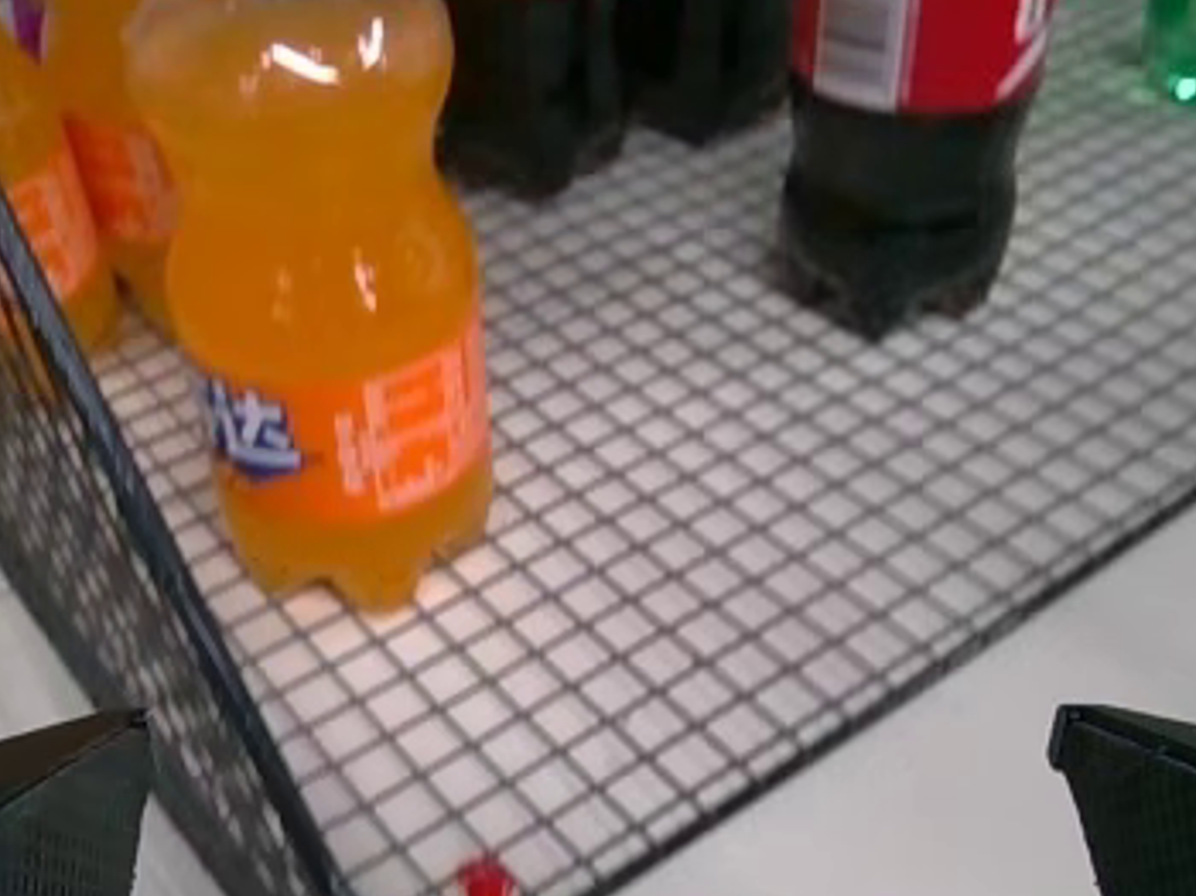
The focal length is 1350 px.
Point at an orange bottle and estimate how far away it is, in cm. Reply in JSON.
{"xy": [292, 56], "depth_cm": 21.5}
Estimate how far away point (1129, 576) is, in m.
0.285
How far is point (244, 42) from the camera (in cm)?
21.4
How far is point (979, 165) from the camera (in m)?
0.313
